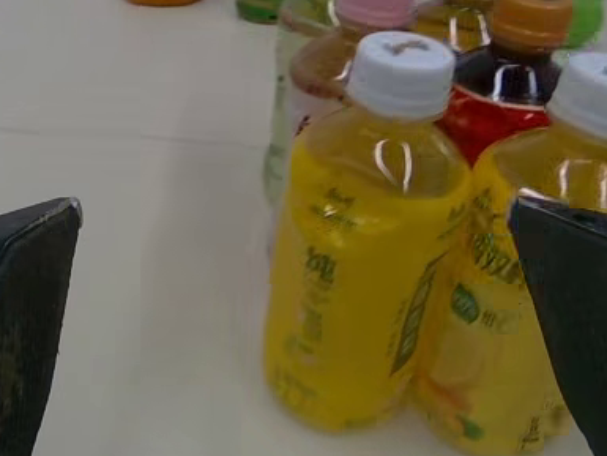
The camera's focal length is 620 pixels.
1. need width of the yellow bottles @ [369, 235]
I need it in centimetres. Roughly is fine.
6 centimetres.
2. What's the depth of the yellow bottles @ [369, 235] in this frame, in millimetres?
195 millimetres.
